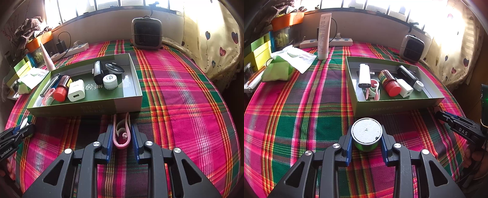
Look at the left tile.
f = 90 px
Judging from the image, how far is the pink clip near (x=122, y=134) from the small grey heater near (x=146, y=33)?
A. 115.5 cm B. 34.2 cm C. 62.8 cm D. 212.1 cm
B
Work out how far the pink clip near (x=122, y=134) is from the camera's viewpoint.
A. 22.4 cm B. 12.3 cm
B
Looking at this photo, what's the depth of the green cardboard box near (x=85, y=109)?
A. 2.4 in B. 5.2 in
B
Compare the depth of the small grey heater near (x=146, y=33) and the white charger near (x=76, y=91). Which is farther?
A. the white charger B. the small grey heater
B
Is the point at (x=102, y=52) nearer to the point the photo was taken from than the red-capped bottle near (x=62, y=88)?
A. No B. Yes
A
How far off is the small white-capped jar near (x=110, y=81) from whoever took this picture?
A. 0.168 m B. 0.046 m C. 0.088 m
A
